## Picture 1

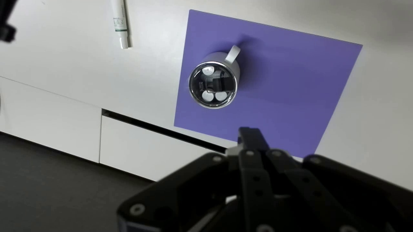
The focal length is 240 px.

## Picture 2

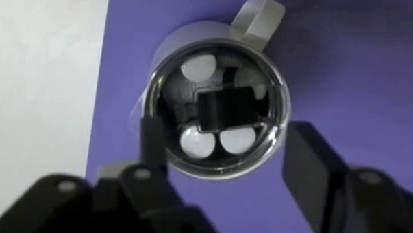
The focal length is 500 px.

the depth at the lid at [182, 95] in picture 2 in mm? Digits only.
300
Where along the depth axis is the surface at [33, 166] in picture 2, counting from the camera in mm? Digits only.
404
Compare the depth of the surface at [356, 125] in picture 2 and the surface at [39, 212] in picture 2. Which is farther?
surface at [356, 125] in picture 2
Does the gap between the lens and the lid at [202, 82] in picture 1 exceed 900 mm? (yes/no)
No.
